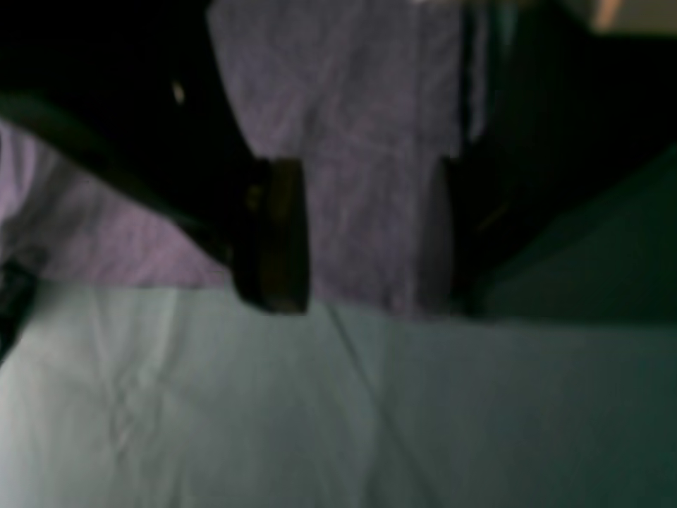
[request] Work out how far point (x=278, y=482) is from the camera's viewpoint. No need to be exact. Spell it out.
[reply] Fourteen centimetres
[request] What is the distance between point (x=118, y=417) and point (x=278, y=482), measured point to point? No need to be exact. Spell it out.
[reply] Thirteen centimetres
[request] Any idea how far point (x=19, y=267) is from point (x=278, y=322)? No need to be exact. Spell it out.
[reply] Thirty-four centimetres
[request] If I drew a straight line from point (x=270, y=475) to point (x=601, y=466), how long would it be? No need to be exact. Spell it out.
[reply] Eleven centimetres
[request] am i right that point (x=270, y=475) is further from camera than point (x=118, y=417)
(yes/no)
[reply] No
